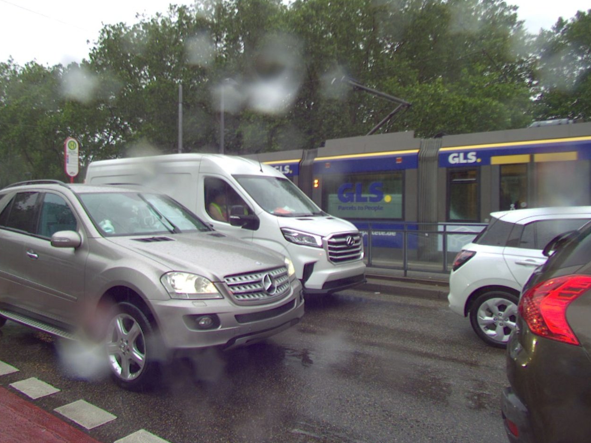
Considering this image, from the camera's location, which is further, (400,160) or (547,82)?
(547,82)

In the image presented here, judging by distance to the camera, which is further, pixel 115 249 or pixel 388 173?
pixel 388 173

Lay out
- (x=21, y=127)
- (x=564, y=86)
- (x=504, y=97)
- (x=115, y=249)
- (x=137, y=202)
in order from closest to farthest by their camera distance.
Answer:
(x=115, y=249), (x=137, y=202), (x=504, y=97), (x=564, y=86), (x=21, y=127)

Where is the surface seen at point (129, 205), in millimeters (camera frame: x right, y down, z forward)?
(-1819, -169, 4935)

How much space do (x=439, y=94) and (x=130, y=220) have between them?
2788 cm

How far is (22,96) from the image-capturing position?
55.9 metres

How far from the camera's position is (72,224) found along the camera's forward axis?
414 cm

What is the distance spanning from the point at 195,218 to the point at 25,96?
53449mm

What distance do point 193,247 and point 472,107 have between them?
3041 centimetres

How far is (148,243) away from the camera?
3.94 metres

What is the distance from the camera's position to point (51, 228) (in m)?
4.67

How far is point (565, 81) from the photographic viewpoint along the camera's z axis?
146 ft

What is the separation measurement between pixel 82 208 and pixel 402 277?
6245 millimetres

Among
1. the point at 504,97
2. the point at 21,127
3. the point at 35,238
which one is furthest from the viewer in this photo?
the point at 21,127

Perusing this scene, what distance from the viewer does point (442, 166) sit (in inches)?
457

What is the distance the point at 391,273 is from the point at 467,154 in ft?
12.1

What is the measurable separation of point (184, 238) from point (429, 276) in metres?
5.93

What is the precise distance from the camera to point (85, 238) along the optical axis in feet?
13.4

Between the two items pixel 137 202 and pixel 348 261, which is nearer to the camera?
pixel 137 202

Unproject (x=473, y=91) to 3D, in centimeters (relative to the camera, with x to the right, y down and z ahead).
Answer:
(1155, -840, 3256)

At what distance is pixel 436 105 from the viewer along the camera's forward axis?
102 ft

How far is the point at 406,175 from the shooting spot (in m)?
12.1

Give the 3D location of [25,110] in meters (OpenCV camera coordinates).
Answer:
(-30.51, -12.26, 48.99)
